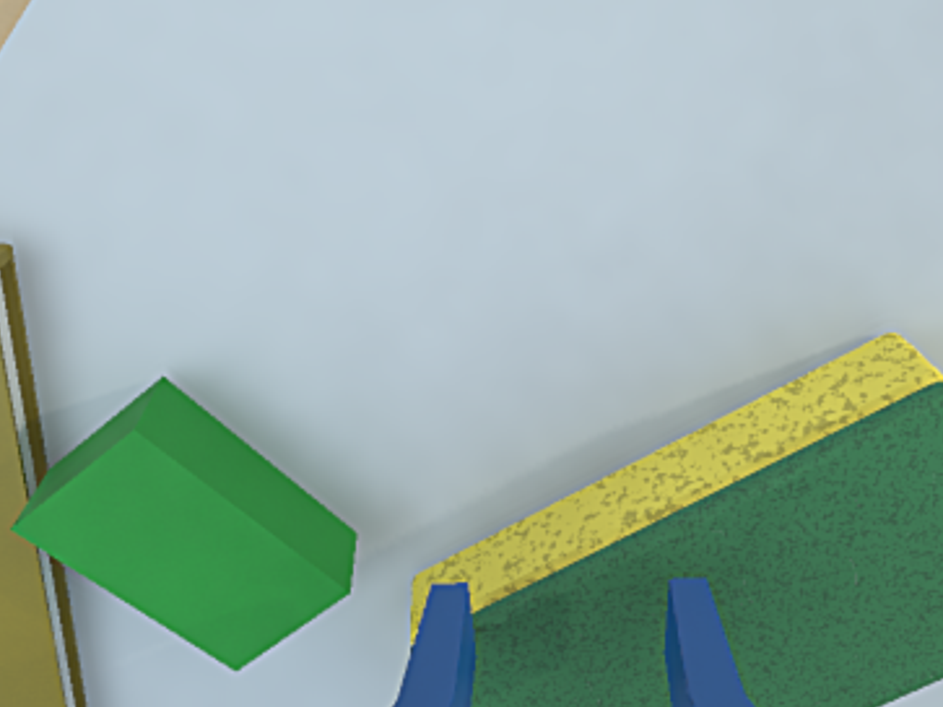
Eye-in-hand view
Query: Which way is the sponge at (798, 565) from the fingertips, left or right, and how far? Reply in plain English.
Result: Should be 4.3 centimeters right.
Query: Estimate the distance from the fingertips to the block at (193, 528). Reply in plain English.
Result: Approximately 6.6 centimeters.
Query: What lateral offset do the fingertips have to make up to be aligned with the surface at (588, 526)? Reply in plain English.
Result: Approximately 0.4 centimeters right.
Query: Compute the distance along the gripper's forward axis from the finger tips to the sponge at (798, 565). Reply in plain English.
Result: 1.2 centimeters.
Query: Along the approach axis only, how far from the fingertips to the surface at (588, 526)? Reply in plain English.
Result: 1.9 centimeters along the approach axis.
